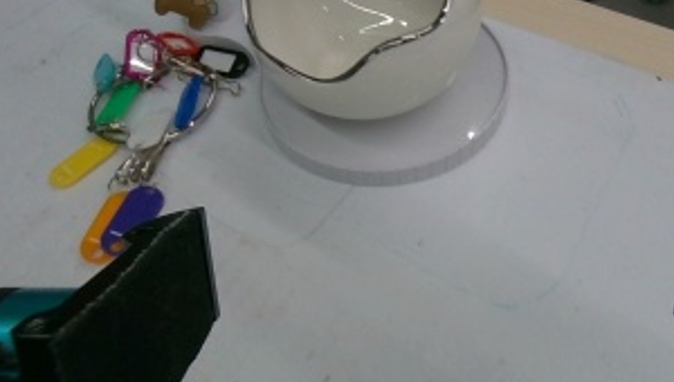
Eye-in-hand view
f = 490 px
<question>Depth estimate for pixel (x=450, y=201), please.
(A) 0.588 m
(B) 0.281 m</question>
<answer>(B)</answer>
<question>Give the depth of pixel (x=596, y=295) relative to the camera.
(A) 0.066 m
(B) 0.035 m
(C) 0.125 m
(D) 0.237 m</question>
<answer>(D)</answer>
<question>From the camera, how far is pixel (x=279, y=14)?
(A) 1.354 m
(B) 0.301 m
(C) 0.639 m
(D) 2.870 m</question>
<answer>(B)</answer>
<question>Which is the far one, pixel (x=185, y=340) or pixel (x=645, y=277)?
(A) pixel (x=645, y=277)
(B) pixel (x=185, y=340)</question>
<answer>(A)</answer>
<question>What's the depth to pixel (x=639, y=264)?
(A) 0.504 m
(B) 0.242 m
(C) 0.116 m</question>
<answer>(B)</answer>
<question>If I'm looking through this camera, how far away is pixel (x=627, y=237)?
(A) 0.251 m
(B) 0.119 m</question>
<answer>(A)</answer>
